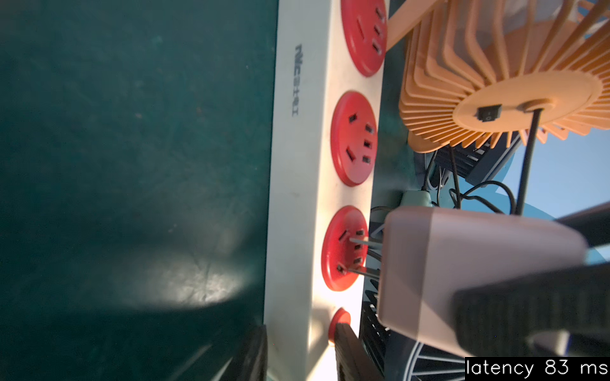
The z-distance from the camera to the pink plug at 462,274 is 0.06 metres.
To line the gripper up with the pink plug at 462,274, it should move 0.05 metres right and 0.04 metres up.
